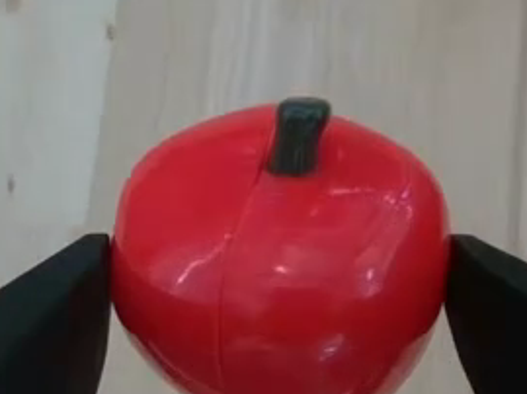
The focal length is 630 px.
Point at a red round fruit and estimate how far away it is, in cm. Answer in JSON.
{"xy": [282, 272], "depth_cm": 8.6}
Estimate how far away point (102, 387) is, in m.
0.273
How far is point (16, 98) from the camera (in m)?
0.291
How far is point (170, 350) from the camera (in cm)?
9.2
